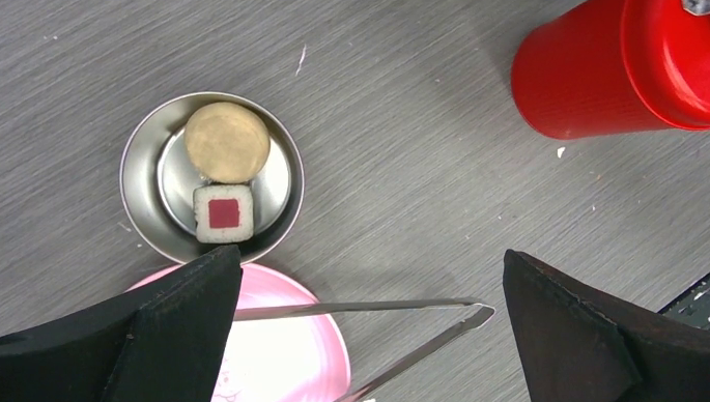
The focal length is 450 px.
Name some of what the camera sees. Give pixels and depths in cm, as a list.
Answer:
- small steel bowl [140,173]: 31.6 cm
- pink plate [282,376]: 36.7 cm

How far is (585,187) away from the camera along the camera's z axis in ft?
1.320

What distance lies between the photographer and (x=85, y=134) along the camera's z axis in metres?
0.340

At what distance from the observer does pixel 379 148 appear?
37.2 centimetres

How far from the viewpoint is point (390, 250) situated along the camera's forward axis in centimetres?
37.9

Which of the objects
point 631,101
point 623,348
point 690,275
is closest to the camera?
point 623,348

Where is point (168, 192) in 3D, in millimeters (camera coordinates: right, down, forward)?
(-139, -7, 342)

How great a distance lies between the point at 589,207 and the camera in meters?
0.404

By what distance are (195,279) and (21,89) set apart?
0.311 metres

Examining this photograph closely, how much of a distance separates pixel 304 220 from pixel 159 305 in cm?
27.0

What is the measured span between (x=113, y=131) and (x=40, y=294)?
13.4cm

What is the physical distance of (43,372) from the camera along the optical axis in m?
0.064

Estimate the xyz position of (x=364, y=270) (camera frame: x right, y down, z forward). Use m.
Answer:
(0.008, 0.059, 0.377)

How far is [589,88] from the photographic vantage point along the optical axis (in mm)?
285

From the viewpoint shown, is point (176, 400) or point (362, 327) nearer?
point (176, 400)

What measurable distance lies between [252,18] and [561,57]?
232 millimetres

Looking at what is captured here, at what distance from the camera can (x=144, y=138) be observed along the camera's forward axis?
302 mm

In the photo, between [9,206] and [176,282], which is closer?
[176,282]
